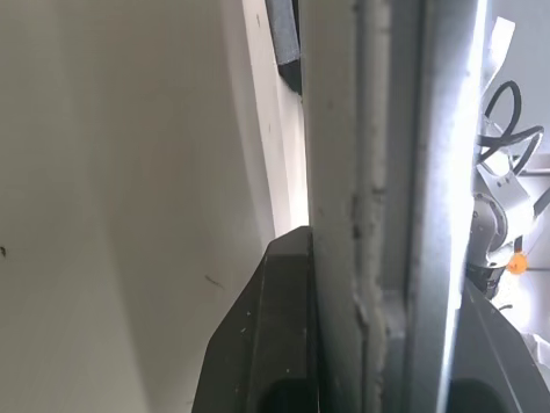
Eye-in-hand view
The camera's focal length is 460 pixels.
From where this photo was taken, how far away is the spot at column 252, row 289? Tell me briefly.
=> 7.0 cm from the camera.
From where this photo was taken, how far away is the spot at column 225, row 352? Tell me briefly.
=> 6.3 cm from the camera.
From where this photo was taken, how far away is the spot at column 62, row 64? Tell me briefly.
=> 11.0 cm from the camera.
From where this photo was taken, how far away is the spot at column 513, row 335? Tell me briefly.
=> 6.5 cm from the camera.
